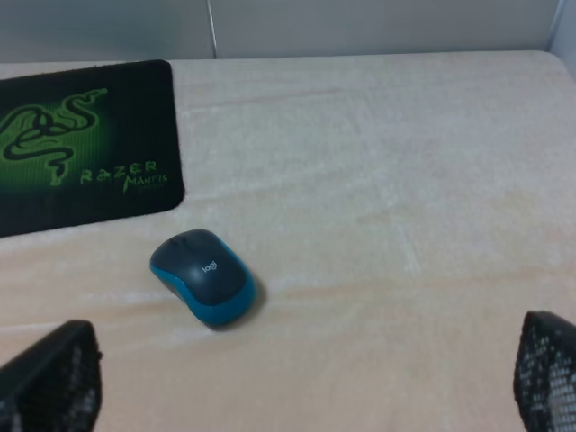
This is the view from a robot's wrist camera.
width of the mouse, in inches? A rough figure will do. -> 2 inches
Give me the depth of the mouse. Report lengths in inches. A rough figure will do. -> 16 inches
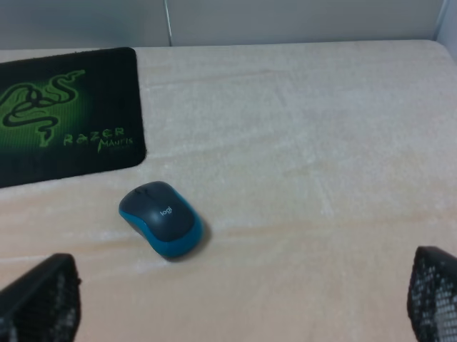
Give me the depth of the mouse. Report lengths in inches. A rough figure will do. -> 16 inches
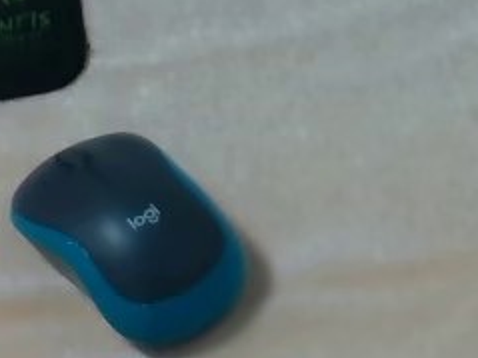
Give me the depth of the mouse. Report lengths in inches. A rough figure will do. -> 16 inches
